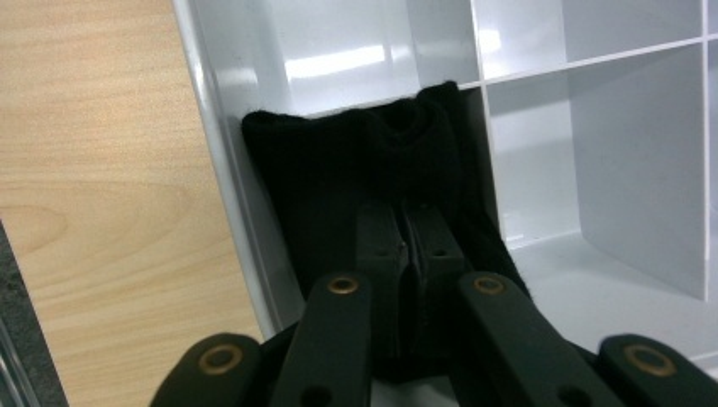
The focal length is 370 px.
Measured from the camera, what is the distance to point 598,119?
13.4 centimetres

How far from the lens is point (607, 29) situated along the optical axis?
0.124 metres

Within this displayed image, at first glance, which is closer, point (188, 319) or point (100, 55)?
point (100, 55)

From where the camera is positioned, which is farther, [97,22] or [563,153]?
[563,153]

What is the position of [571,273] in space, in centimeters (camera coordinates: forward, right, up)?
(13.8, 8.0, -2.6)

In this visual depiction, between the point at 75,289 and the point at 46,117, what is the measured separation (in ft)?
0.219

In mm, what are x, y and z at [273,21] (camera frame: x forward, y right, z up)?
(133, -31, 66)

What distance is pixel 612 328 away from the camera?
0.329 ft

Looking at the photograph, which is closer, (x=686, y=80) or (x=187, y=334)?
(x=686, y=80)

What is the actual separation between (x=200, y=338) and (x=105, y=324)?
0.125 feet

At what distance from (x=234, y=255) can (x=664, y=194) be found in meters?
0.153

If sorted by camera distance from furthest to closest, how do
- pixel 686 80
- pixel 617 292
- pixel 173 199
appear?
pixel 173 199, pixel 617 292, pixel 686 80

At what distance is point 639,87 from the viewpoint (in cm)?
11.4

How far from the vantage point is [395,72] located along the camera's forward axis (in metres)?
0.140

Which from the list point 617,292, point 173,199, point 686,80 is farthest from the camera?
point 173,199

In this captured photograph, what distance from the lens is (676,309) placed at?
0.356ft

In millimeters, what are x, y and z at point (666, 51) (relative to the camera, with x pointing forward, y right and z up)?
(104, 87, 43)

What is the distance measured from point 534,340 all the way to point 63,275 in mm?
170

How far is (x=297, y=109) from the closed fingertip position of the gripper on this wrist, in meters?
0.061

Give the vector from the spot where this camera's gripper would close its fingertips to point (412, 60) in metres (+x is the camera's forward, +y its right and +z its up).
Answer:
(0.027, 0.011, 0.062)

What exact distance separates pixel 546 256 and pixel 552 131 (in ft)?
0.168

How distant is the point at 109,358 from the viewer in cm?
15.3

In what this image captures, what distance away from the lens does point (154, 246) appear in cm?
14.6

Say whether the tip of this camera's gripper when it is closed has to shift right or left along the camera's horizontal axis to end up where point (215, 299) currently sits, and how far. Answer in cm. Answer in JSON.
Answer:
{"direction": "left", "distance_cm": 7.0}

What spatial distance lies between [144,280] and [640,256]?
18.6cm

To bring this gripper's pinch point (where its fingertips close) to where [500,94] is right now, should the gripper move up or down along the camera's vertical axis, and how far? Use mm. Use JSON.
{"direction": "up", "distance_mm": 51}

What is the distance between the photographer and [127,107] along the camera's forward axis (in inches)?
5.33
